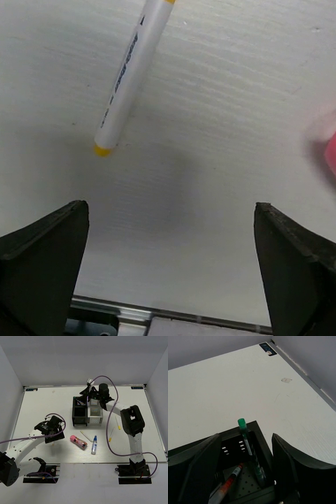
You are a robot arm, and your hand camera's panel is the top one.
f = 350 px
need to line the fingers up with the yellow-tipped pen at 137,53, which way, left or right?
Left.
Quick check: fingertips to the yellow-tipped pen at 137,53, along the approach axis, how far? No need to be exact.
9 cm.
